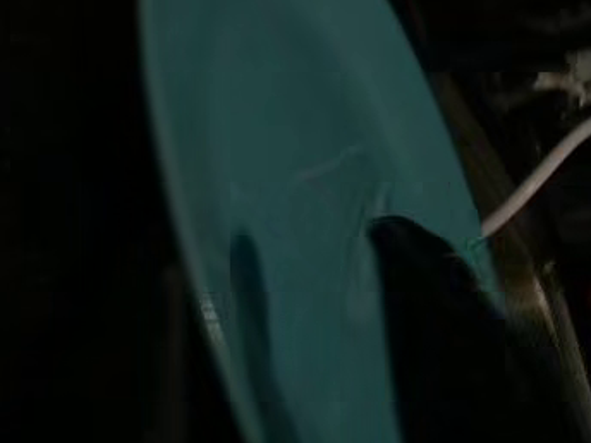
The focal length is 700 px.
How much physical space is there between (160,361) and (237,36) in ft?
0.319

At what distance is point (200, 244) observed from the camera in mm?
84

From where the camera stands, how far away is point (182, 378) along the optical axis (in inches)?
3.03

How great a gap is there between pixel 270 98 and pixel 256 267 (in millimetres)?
53

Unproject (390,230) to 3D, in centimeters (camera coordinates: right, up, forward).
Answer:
(1.3, -0.1, 9.8)

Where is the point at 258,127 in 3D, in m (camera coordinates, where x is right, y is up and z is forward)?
(-0.008, 0.021, 0.154)

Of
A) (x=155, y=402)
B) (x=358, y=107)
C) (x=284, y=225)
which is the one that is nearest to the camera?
(x=155, y=402)

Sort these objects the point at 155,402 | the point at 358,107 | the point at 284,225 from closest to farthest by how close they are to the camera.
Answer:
the point at 155,402, the point at 284,225, the point at 358,107

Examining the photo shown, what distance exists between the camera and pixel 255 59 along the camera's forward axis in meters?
0.162

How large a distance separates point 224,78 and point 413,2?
0.713 ft

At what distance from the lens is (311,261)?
0.509ft

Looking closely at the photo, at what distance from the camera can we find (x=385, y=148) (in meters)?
0.230

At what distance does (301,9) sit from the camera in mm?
193

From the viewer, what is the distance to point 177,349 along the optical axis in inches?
3.07

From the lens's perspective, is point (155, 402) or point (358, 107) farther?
point (358, 107)

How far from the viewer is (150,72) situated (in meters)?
0.090

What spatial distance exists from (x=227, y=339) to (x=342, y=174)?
4.64 inches

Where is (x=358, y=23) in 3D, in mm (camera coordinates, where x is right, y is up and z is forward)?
(20, 64, 222)

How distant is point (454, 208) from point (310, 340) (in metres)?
0.161

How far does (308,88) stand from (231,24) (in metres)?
0.042

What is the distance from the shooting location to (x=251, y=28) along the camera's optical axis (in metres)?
0.164

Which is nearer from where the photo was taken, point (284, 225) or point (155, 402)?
point (155, 402)
